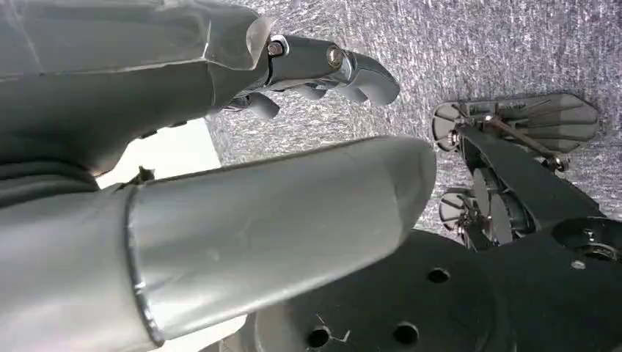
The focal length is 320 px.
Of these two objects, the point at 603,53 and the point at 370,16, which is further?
the point at 370,16

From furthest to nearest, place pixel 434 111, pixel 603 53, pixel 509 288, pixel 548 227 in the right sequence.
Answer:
1. pixel 434 111
2. pixel 603 53
3. pixel 548 227
4. pixel 509 288

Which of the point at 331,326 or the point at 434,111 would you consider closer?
the point at 331,326

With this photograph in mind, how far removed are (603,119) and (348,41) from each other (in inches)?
17.47

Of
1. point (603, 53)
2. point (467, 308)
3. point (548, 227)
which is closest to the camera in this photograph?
point (467, 308)

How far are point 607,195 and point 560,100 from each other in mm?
174

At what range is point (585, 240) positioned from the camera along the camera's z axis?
218mm

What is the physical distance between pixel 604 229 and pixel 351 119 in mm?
551

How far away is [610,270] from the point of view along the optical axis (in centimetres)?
18.0

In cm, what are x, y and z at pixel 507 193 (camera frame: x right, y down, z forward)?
(19.0, 1.5, 30.4)

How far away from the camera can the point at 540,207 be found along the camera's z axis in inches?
10.14

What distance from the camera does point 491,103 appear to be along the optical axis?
0.527 m

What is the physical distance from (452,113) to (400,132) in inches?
4.58

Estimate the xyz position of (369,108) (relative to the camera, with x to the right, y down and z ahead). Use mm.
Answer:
(129, -152, 692)

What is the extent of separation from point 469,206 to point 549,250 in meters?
0.461

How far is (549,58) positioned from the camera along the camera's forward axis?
0.472 meters

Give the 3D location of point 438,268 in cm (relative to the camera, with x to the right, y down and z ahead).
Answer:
(5.7, 4.0, 14.1)

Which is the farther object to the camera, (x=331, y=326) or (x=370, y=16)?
(x=370, y=16)

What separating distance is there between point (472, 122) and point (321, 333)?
0.528 m

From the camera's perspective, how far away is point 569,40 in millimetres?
451

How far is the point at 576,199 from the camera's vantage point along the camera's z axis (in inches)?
10.07

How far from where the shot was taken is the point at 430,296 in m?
0.128

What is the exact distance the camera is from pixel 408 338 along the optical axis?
11.8 cm
